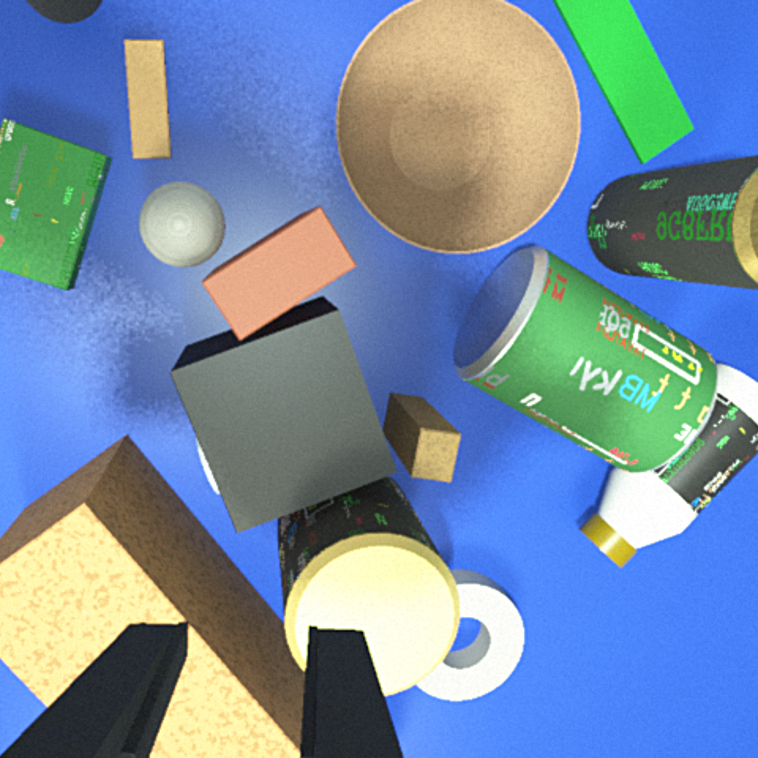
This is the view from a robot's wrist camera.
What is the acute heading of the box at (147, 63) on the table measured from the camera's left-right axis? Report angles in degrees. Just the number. 89
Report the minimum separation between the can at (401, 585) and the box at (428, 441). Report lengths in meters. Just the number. 0.02
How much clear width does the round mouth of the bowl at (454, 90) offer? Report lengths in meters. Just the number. 0.11
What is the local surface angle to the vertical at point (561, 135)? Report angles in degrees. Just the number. 32
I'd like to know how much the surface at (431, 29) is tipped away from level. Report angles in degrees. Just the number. 52
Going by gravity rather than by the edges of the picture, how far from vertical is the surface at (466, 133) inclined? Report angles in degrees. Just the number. 90
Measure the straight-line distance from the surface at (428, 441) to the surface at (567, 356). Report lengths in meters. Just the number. 0.07
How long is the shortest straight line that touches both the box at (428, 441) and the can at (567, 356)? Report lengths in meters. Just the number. 0.02
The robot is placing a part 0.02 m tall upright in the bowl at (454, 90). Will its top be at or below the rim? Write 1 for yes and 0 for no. 1
